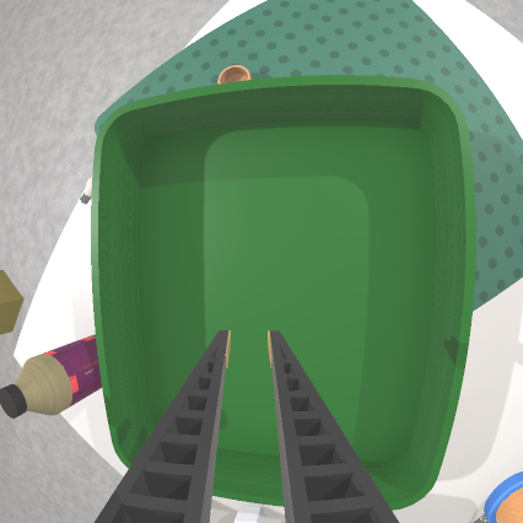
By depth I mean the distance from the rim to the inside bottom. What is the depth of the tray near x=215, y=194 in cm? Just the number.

7

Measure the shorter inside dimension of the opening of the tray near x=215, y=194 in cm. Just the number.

30

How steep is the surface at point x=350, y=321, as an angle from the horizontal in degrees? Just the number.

0

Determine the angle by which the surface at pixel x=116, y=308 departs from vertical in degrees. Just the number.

0

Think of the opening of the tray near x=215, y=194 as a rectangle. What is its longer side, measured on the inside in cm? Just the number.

35

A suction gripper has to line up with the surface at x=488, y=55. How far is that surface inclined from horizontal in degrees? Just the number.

0

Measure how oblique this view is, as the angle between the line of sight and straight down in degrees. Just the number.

11

